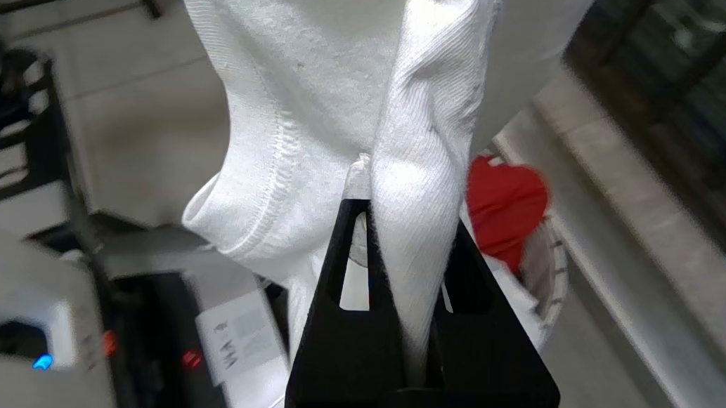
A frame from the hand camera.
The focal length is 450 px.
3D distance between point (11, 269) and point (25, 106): 0.320 m
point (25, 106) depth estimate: 0.576 m
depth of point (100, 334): 0.494 m
